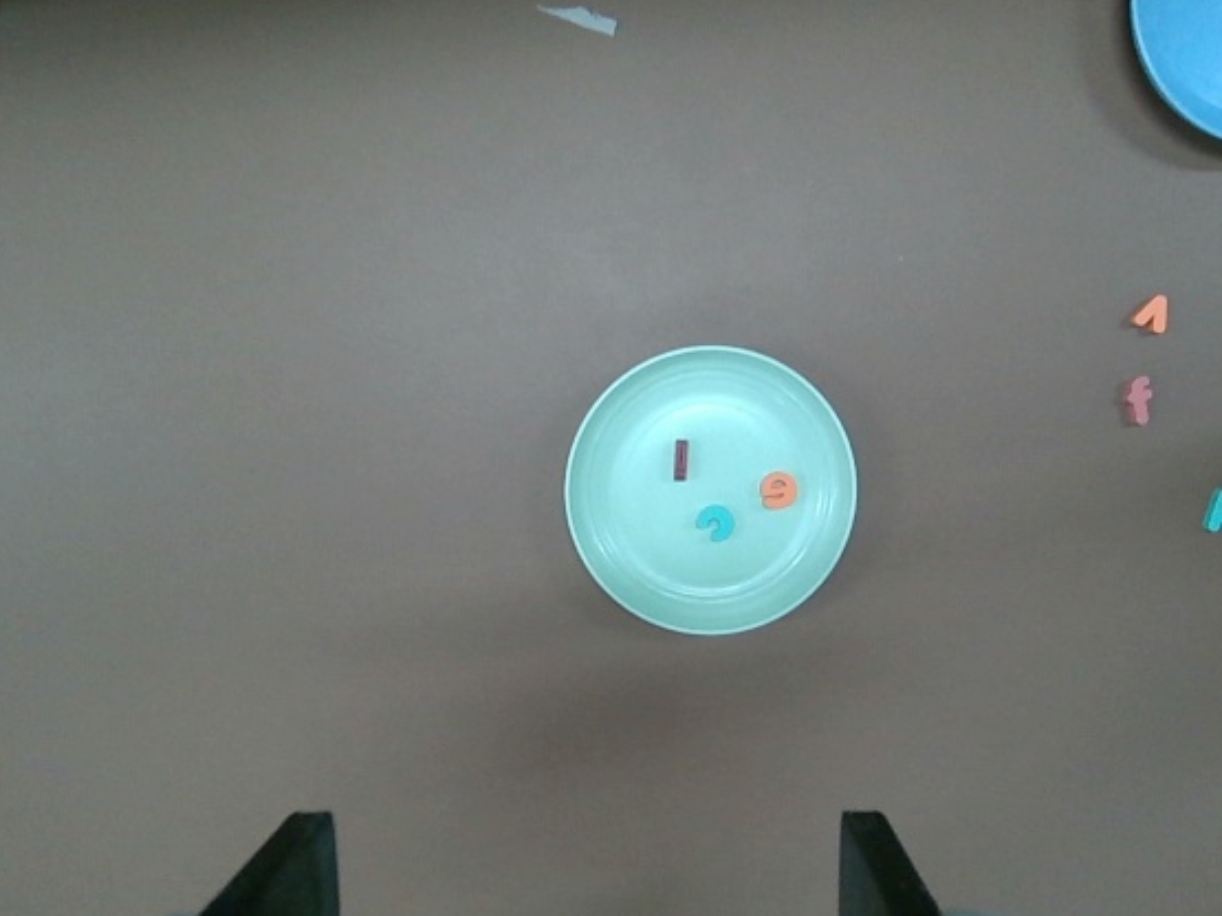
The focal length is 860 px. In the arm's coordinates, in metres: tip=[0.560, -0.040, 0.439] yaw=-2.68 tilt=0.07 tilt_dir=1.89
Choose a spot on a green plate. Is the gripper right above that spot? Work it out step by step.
Green plate: at (639, 555)
Spot straight below the gripper: (636, 500)
Offset right in the picture: about 0.001 m
Offset up in the picture: about -0.039 m
Picture right, in the arm's axes = (cos(yaw), sin(yaw)) = (cos(-2.68), sin(-2.68)) = (-0.895, -0.445)
Picture up, in the arm's axes = (-sin(yaw), cos(yaw)) = (0.445, -0.895)
Move = offset right * picture right + offset up * picture up = 0.001 * (-0.895, -0.445) + (-0.039) * (0.445, -0.895) = (-0.018, 0.034) m
Target = tip + move = (0.560, -0.040) + (-0.018, 0.034) = (0.542, -0.006) m
Length of the move = sqrt((-0.018)^2 + 0.034^2) = 0.038 m
Lined up (within 0.02 m)? 0.038 >= 0.02, so no
